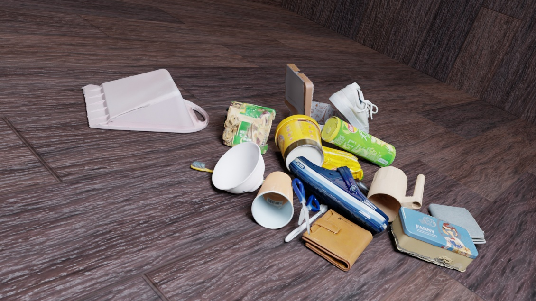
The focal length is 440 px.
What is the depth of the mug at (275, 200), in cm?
85.9
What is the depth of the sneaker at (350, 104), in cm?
123.5
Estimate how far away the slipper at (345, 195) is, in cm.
92.7
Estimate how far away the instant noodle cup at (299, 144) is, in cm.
106.1
